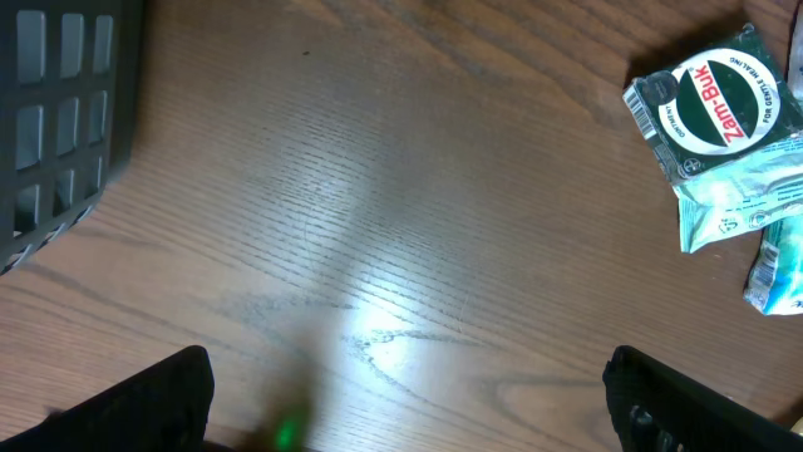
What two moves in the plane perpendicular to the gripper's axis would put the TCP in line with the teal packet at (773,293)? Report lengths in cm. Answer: 24.2 cm to the right, 8.3 cm down
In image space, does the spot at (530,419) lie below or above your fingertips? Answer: below
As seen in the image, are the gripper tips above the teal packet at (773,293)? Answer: no
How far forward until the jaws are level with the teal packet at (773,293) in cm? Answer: 14.8 cm
